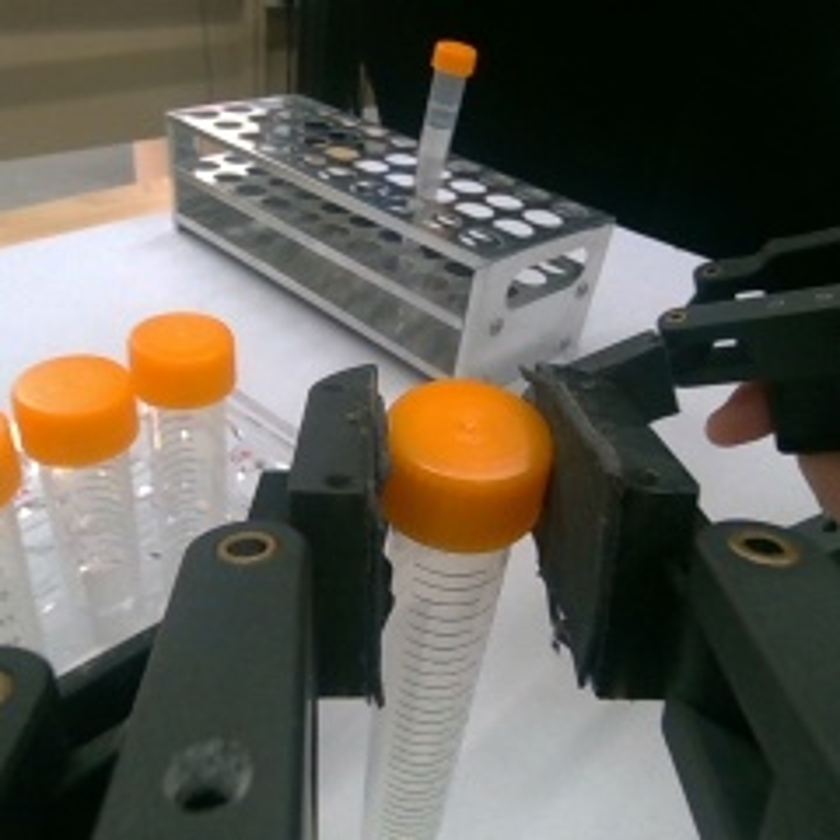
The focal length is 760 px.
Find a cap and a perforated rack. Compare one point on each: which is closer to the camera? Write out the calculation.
Cap: pixel (71, 393), depth ≈ 13.2 cm
Perforated rack: pixel (456, 274), depth ≈ 33.5 cm
Compare the depths: 13.2 < 33.5
Closer: cap
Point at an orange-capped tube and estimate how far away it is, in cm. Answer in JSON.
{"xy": [467, 435], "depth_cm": 9.8}
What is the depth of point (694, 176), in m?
1.075
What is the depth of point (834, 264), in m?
0.193
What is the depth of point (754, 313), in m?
0.187
